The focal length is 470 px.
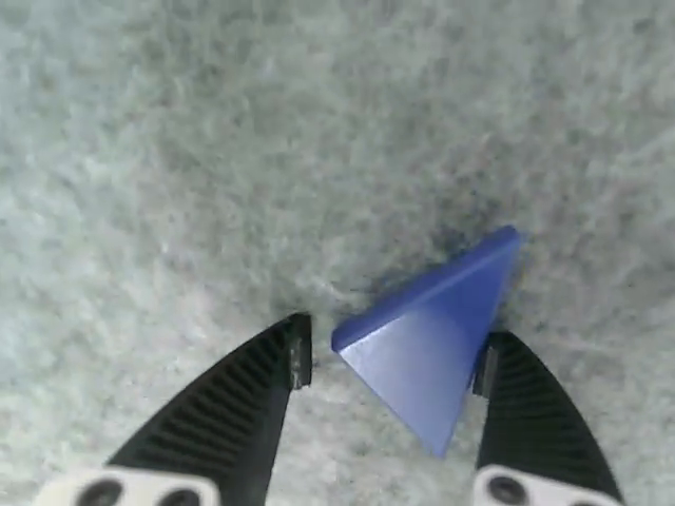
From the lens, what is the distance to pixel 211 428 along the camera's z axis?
0.088 metres

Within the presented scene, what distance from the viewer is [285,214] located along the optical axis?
0.104 metres

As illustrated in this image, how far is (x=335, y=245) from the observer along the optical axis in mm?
107

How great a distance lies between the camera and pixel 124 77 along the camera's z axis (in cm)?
9.4

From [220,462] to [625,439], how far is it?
0.354ft

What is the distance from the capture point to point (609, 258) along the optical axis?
0.106 metres

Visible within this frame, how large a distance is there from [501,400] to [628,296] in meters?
0.042

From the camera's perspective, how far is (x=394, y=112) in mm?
95

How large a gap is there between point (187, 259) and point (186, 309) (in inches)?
0.54

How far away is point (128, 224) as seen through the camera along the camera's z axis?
107 mm

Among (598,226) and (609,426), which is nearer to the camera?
(598,226)

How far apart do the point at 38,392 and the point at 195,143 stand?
87mm

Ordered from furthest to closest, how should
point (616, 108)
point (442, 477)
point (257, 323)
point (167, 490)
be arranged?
point (442, 477) > point (257, 323) > point (616, 108) > point (167, 490)

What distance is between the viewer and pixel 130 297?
4.55 inches

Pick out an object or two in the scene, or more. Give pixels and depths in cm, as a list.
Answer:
- blue triangle [432, 317]: 10.6 cm
- grey carpet [159, 127]: 9.8 cm

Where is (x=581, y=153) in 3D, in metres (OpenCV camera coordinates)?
(0.047, -0.020, 0.097)

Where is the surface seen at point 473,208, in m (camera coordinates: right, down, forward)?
(0.027, -0.010, 0.102)

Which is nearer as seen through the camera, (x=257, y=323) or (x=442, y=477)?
(x=257, y=323)
